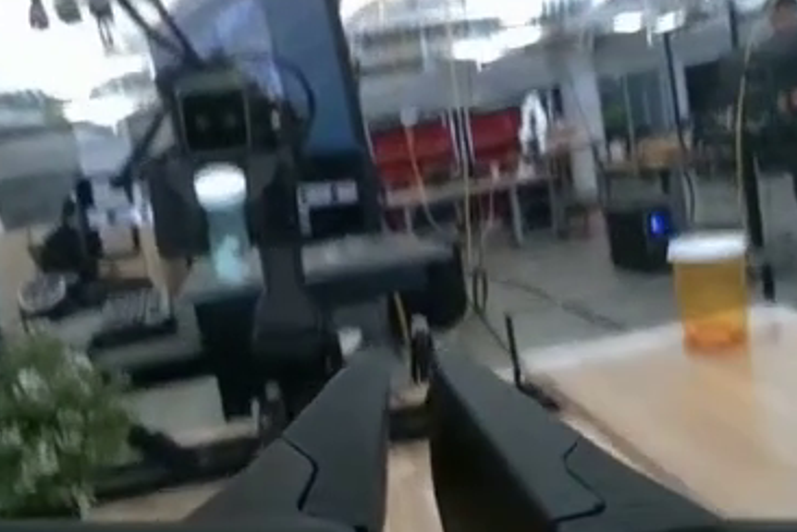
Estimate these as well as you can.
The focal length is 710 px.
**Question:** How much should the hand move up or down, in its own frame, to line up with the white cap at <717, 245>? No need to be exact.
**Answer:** Down: 4 in

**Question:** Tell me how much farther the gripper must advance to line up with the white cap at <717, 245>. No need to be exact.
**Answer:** Approximately 13 in

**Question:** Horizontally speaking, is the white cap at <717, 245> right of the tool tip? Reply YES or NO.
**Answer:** YES

